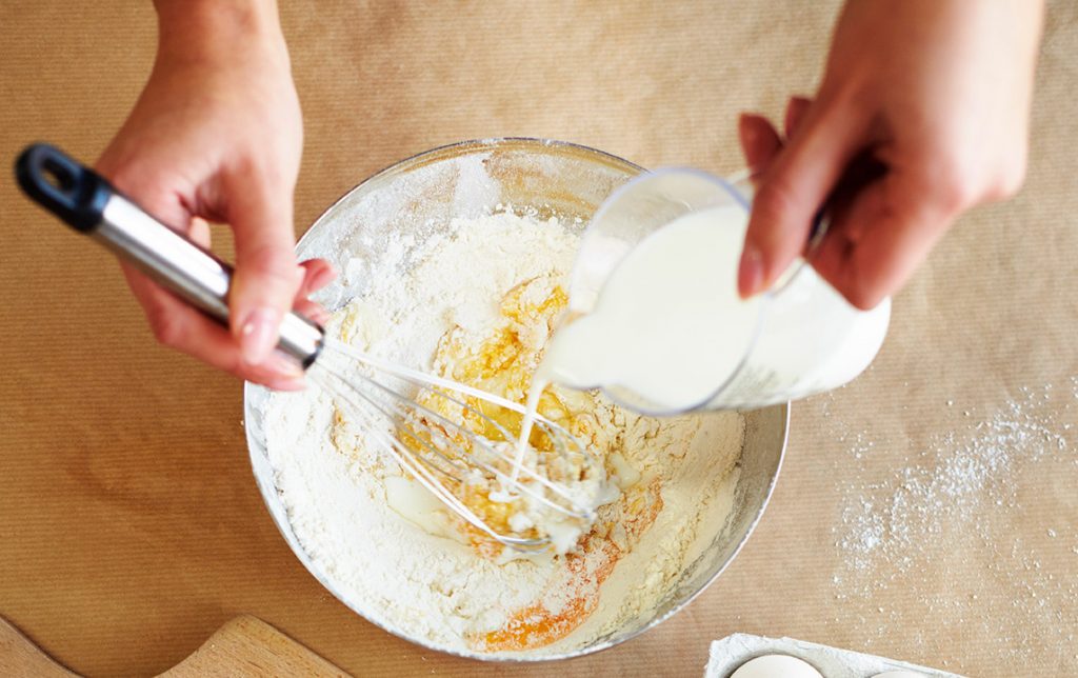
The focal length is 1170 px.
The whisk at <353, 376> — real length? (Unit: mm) Approximately 301mm.
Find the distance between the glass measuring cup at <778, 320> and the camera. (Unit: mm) I'd estimate 400mm.
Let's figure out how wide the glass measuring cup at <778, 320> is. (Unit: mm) Maybe 106mm.
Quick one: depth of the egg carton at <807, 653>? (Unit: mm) Depth: 513mm.
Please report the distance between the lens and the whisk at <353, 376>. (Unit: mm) The depth is 543mm.
